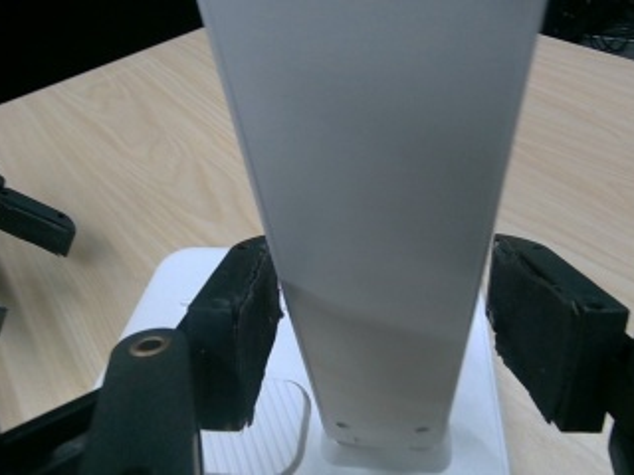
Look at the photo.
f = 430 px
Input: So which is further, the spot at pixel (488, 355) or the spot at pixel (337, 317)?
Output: spot at pixel (488, 355)
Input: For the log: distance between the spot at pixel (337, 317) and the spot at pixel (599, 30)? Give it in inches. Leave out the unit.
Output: 81.1
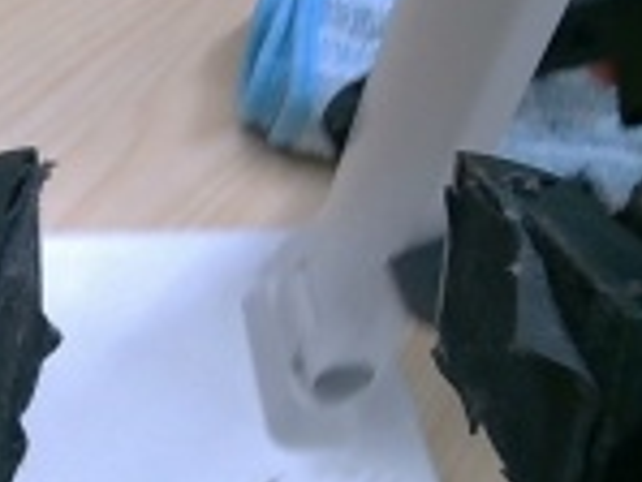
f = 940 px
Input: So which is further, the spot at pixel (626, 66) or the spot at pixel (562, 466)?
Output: spot at pixel (626, 66)
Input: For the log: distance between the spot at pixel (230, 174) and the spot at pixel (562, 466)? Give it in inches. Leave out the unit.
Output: 8.9
